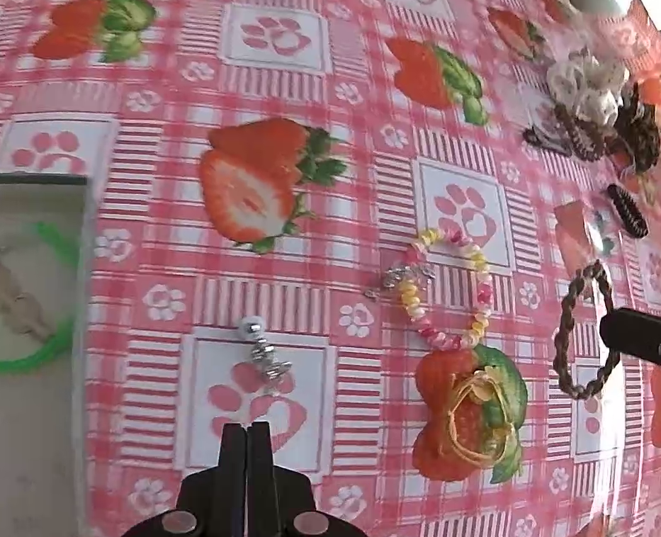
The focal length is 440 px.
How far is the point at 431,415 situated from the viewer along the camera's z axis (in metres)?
0.23

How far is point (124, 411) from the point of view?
18.0 centimetres

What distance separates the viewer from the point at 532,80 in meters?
0.37

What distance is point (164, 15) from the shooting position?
0.857 feet

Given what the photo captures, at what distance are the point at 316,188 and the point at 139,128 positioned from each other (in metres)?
0.11

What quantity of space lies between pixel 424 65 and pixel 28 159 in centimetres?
28.7

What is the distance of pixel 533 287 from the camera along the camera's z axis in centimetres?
28.0

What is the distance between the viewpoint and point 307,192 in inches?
9.64

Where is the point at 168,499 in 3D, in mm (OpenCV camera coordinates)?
(-73, 107, 173)

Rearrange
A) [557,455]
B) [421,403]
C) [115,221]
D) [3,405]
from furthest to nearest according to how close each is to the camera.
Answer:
[557,455], [421,403], [115,221], [3,405]

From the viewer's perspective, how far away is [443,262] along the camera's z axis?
0.26 meters

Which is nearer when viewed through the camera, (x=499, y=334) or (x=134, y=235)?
(x=134, y=235)

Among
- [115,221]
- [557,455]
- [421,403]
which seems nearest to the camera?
[115,221]

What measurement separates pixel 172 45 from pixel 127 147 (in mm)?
89

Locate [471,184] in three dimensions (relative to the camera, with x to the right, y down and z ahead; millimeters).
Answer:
(98, -59, 289)

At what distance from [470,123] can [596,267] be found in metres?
0.16

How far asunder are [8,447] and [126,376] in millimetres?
70

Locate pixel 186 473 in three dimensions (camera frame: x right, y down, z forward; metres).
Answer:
(-0.065, 0.095, 0.180)

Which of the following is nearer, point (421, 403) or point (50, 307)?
point (50, 307)

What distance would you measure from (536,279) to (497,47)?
238mm

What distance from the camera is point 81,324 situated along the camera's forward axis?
15.8cm

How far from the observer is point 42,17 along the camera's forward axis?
9.29 inches

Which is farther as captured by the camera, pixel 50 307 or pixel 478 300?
pixel 478 300
